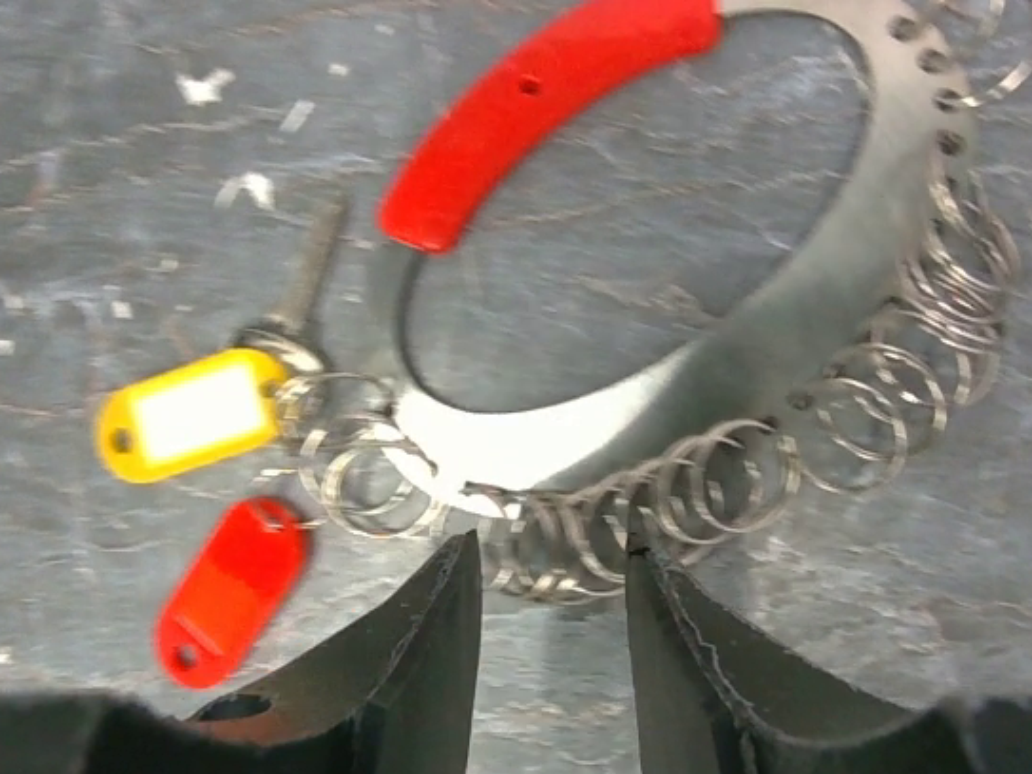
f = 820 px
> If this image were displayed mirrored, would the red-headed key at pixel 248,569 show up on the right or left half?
right
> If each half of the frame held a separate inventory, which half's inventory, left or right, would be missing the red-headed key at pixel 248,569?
right
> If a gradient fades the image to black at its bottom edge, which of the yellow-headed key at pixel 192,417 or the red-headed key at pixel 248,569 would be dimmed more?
the red-headed key
